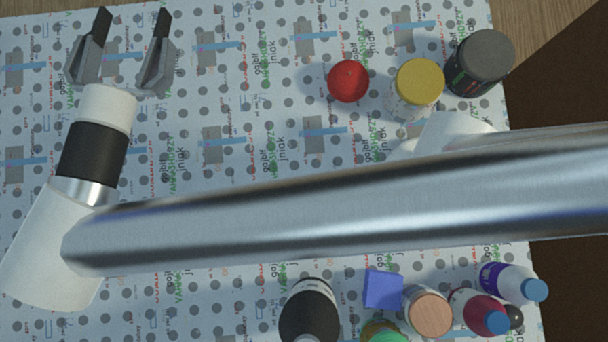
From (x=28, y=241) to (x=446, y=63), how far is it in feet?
2.15

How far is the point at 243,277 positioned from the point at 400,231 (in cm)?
43.9

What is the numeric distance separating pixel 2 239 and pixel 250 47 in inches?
21.63

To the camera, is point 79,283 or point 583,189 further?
point 79,283

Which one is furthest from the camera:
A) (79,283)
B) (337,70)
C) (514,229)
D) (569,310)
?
(569,310)

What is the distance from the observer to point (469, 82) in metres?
0.66

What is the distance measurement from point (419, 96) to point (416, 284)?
0.974 ft

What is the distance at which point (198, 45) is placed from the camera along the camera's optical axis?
2.494ft

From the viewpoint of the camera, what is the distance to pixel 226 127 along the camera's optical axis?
0.74 meters

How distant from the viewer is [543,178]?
287mm

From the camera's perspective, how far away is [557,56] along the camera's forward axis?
1.14 meters

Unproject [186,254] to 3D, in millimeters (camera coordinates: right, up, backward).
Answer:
(-107, -77, -383)

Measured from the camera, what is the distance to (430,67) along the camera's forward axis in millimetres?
622

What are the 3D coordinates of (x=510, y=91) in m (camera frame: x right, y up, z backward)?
(0.700, 0.270, -1.415)

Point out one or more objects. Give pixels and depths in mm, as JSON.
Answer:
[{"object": "jar", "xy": [425, 311], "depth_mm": 592}, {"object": "bottle", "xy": [478, 312], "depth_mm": 578}]

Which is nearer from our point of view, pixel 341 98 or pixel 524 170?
pixel 524 170

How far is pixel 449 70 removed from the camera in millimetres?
695

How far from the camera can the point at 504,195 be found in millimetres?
294
